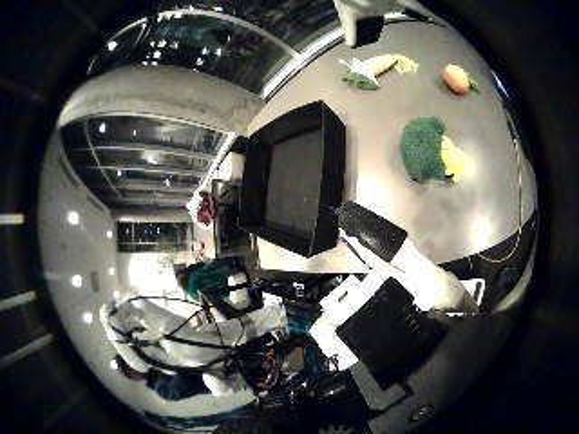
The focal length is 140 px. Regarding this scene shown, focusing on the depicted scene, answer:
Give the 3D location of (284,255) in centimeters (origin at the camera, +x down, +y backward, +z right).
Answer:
(17.4, -54.9, -1.0)

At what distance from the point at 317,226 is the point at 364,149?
26.7 cm

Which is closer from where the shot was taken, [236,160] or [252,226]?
[252,226]

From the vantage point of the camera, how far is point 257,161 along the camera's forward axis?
0.576 meters

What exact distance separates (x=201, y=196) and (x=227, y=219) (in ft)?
4.344

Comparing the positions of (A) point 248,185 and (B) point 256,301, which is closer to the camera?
(A) point 248,185

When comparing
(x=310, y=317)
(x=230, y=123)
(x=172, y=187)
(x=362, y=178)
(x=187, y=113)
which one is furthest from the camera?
(x=172, y=187)

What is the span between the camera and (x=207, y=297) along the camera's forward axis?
2.811ft

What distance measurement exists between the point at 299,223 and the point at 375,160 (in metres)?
0.317

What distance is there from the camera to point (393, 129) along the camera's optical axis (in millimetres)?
266

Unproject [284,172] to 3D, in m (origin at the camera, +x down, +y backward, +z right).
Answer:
(-0.173, -0.554, -0.010)

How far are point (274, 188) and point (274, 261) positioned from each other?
32.7 centimetres

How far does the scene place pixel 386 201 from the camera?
0.296 metres

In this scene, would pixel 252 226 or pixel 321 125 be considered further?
pixel 252 226

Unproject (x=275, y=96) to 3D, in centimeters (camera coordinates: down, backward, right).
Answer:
(-68.8, -63.7, -6.8)

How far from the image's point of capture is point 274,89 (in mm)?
1315

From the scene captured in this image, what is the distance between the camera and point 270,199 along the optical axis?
0.615 m

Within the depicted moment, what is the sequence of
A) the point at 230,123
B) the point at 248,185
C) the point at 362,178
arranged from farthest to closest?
the point at 230,123 > the point at 248,185 > the point at 362,178

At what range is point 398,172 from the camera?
270 mm

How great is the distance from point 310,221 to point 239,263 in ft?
7.591

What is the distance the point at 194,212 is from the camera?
1.497 metres

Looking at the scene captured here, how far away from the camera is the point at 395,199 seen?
0.279 metres

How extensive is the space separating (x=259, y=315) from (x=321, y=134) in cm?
69.6
